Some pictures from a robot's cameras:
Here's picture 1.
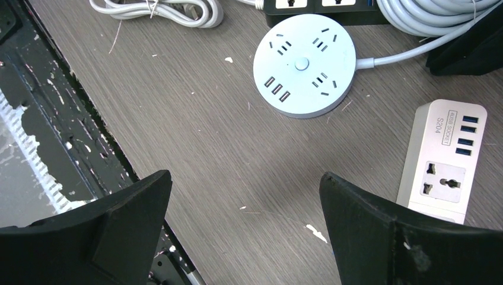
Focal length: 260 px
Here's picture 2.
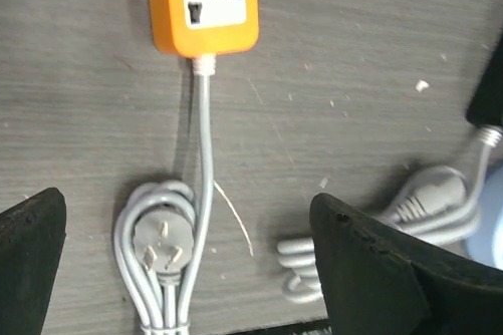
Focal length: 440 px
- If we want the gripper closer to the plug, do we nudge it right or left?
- Left
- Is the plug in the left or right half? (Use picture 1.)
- Right
